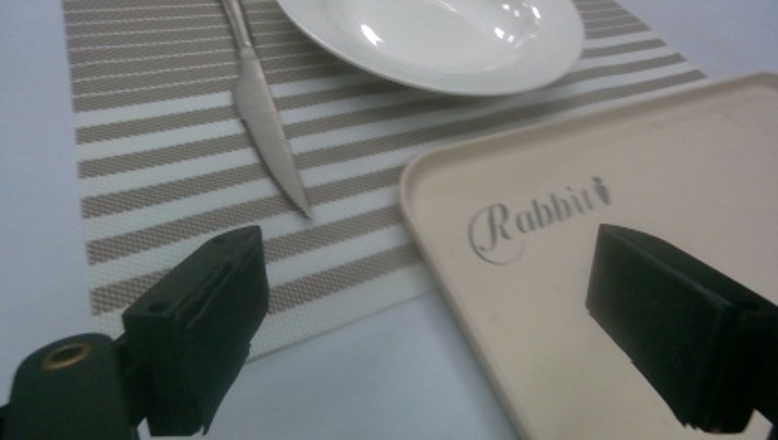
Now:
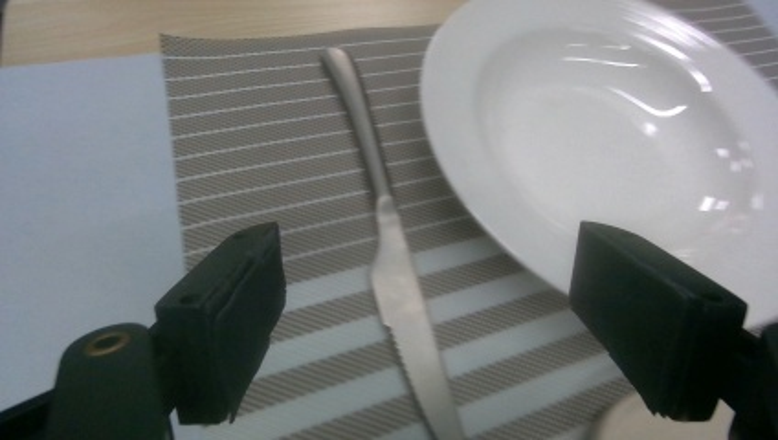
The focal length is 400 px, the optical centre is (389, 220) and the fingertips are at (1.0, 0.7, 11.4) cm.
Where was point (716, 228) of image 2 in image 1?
[506, 50]
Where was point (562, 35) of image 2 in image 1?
out of view
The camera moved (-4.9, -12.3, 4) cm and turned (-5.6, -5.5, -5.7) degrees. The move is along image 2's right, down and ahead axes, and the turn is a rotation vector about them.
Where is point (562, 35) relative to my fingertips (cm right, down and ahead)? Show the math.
Match in image 1: out of view, so can't triangulate
Depth by eye ≈ 24.0 cm
Right of the camera ≈ 10.5 cm
Down from the camera ≈ -11.2 cm
From the fingertips = (right, down, depth) - fingertips = (10.5, -11.2, 24.0) - (1.0, 0.7, 11.4) = (9.5, -11.9, 12.6) cm
If I closed now, would that point be between the fingertips? no
